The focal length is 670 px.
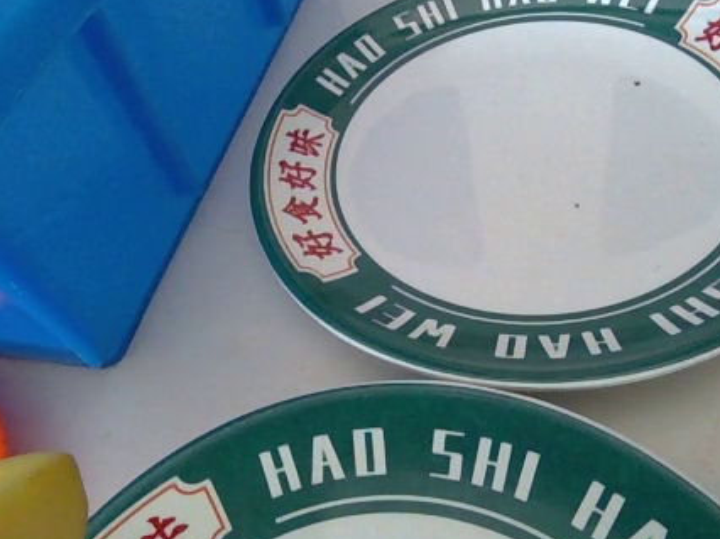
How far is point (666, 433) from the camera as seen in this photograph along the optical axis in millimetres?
154

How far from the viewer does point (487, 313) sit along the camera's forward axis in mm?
178

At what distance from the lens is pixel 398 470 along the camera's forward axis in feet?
0.50

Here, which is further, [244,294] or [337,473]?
[244,294]

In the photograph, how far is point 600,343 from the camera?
6.24 inches

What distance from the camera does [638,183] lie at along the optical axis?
0.20 m

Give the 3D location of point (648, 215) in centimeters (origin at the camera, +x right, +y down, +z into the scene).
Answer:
(8.4, -1.6, 18.8)

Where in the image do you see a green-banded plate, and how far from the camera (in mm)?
(423, 522), 151 mm

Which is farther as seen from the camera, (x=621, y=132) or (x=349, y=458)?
(x=621, y=132)

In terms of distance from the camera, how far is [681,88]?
21.3 centimetres

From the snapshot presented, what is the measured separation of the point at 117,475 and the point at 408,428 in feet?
0.27

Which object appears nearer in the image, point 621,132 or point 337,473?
point 337,473

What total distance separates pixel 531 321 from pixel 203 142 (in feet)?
0.41

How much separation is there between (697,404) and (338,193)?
4.77 inches

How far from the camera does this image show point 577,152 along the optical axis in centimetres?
20.8

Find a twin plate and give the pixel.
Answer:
(558, 168)

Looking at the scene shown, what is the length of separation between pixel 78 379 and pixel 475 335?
120mm

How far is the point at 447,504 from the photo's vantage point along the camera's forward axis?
0.15m

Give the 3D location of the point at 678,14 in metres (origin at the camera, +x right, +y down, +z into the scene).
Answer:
(0.112, -0.090, 0.223)
